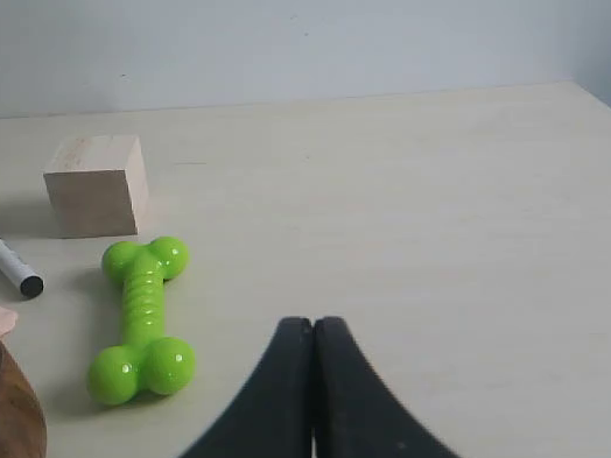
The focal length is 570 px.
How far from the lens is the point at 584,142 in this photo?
580mm

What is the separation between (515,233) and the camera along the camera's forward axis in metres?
0.453

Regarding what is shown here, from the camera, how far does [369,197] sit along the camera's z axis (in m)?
0.499

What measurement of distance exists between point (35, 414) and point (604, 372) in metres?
0.302

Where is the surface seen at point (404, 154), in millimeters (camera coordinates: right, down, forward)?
(98, -74, 565)

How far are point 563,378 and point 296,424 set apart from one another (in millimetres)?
303

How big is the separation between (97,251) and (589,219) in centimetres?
39.0

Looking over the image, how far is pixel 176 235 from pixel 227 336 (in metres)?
0.122

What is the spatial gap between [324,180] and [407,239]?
0.368ft

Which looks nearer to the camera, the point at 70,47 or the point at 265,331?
the point at 265,331

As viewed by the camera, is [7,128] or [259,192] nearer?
[259,192]

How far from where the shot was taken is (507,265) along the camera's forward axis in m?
0.420

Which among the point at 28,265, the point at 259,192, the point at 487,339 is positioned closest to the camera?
the point at 487,339

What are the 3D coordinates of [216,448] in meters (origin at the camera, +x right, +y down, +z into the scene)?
(-0.011, 0.027, 0.073)

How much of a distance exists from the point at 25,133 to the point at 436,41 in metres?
0.470

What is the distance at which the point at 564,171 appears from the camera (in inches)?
20.92

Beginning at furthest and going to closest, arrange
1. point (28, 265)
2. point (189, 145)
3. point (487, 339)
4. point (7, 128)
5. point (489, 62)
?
1. point (489, 62)
2. point (7, 128)
3. point (189, 145)
4. point (28, 265)
5. point (487, 339)

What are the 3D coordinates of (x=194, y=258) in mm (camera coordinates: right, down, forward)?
(-83, 22, 432)

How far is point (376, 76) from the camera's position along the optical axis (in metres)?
0.678

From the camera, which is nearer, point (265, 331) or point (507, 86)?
point (265, 331)

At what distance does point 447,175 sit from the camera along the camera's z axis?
1.738 ft

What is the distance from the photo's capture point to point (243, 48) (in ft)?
2.100

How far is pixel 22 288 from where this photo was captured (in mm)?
392
